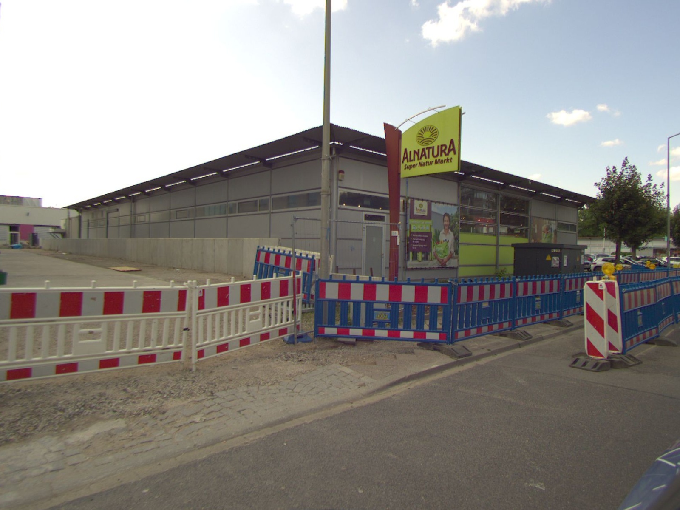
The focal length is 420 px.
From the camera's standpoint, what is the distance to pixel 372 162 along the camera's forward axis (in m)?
15.4

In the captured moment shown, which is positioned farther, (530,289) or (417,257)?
(417,257)

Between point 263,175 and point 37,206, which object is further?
point 37,206

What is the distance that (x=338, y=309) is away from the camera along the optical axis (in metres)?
9.38

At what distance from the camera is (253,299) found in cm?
596

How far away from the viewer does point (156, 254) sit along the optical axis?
756 inches

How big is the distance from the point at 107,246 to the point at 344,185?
1833 cm

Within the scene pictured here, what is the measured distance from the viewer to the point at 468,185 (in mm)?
19787

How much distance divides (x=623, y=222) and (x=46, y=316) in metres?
28.9

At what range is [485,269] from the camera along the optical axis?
21051mm

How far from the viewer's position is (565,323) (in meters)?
9.41

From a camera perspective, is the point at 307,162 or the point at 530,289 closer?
the point at 530,289

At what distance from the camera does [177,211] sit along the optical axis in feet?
80.5

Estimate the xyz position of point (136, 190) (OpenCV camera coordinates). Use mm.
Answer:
(-13491, -4132, 27620)

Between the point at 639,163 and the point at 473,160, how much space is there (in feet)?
44.1

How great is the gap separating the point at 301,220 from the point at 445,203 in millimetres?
6657

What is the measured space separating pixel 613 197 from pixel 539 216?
4.16m

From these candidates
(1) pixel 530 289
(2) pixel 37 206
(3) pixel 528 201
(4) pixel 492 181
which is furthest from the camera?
(2) pixel 37 206

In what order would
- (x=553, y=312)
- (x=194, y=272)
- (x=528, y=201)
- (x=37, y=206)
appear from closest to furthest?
(x=553, y=312)
(x=194, y=272)
(x=528, y=201)
(x=37, y=206)

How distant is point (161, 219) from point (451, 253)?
18024mm

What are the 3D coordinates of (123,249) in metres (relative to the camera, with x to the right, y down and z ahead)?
(-12.03, -0.29, 23.17)

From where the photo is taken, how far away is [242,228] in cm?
1882

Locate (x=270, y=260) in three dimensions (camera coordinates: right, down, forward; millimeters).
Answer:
(-1649, 125, 10002)
